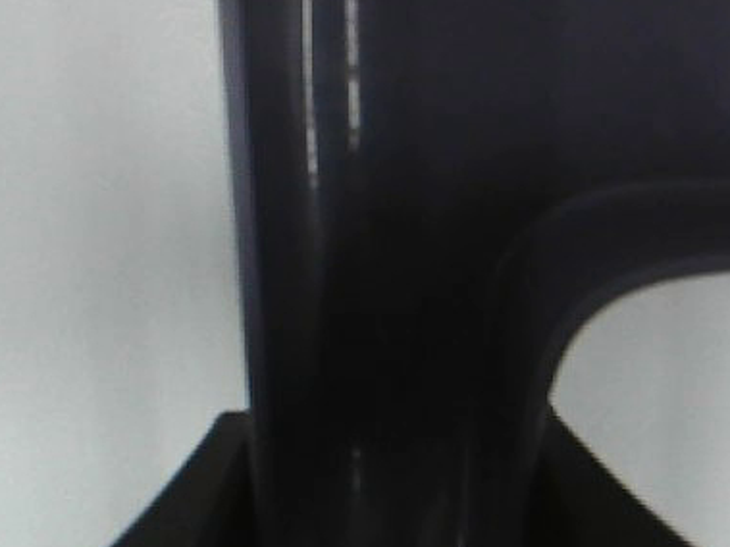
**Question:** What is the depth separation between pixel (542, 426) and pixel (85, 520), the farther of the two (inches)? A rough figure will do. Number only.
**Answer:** 3

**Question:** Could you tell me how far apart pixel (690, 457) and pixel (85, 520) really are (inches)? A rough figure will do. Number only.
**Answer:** 4

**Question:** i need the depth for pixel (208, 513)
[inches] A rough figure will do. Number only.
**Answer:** 4

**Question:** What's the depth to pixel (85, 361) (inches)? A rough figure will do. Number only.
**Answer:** 7

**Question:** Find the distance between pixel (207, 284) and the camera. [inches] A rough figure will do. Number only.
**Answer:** 6

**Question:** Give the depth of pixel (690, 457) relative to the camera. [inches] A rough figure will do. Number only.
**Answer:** 7

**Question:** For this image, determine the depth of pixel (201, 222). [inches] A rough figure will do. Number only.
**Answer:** 6

